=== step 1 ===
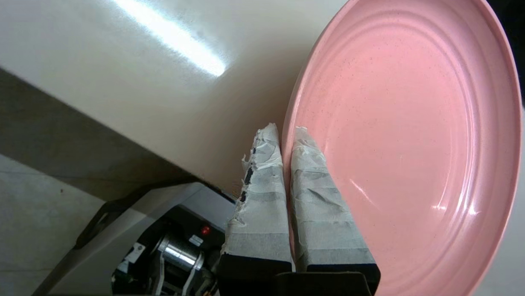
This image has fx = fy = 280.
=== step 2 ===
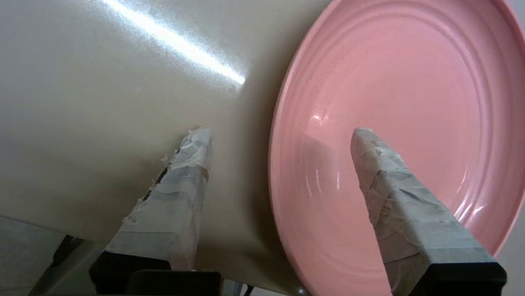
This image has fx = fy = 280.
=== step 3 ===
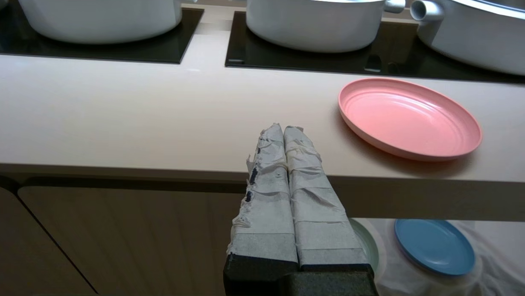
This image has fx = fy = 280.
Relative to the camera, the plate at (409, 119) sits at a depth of 43.1 centimeters.
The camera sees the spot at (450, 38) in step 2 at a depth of 17.1 centimeters.
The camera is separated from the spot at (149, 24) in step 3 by 56.7 centimeters.
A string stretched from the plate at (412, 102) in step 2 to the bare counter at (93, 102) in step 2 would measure 17.4 centimeters.
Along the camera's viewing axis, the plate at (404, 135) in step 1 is 17.8 centimeters out.
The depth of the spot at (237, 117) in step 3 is 41.0 centimeters.
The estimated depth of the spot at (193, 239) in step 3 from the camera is 42.1 centimeters.
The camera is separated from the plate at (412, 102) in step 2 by 17.3 centimeters.
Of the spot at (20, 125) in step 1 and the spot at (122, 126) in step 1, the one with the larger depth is the spot at (20, 125) in step 1.
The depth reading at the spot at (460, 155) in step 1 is 19.2 centimeters.
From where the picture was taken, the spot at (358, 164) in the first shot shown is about 16.9 centimeters away.
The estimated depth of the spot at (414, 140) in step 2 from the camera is 17.8 centimeters.
